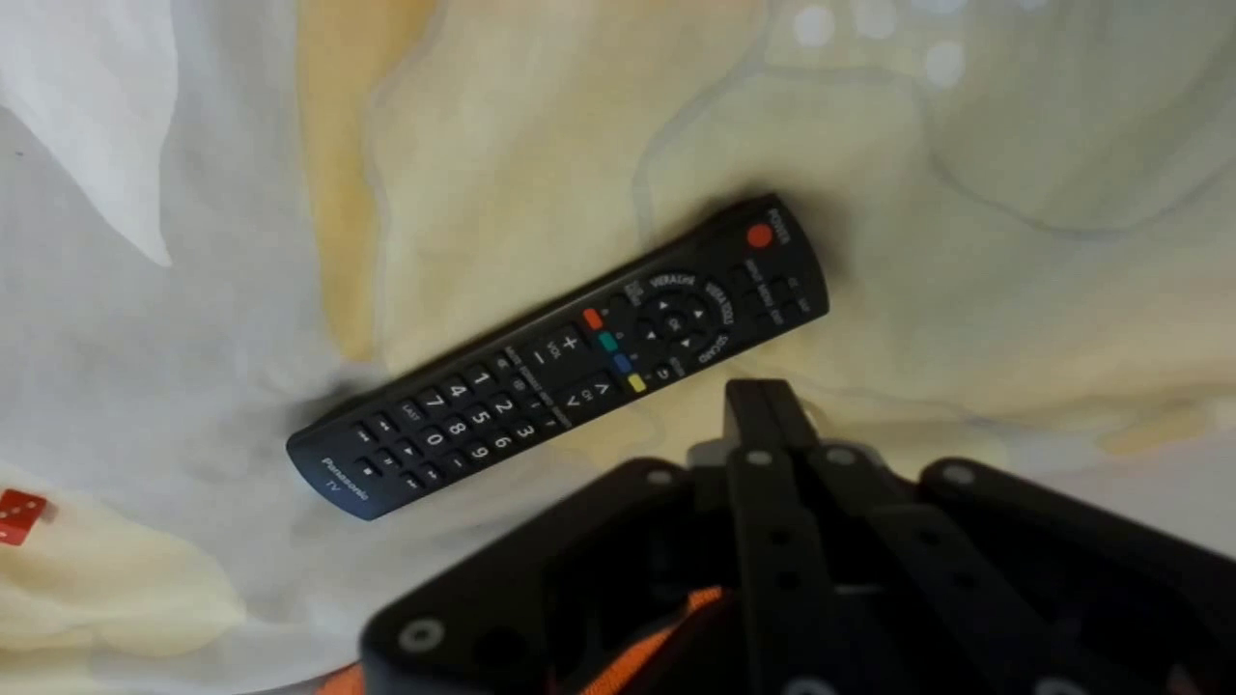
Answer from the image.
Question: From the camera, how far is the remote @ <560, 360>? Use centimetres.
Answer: Measured from the camera, the remote @ <560, 360> is 25.2 cm away.

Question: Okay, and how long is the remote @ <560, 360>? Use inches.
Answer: Physically, the remote @ <560, 360> is about 8.3 in in length.

